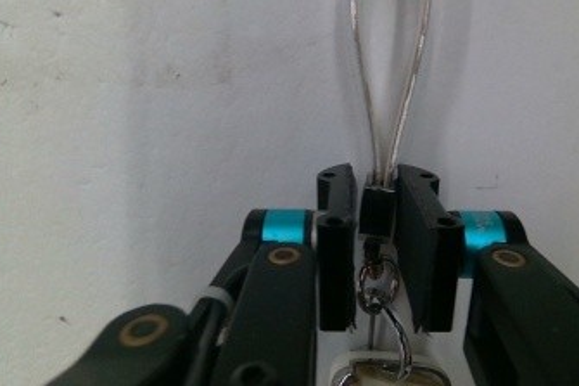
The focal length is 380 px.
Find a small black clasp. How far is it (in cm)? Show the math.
Location: (375, 213)
Endpoints: (373, 233), (380, 189)
Apparent span = sqrt((380 - 373)^2 + (233 - 189)^2) = 45 px
Actual span ≈ 1.1 cm
Distance from the camera = focal length * actual span / apparent span = 380 * 1.1 / 45 = 9.3 cm
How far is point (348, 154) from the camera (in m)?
0.115
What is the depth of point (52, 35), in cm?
11.5
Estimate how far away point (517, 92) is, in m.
0.111
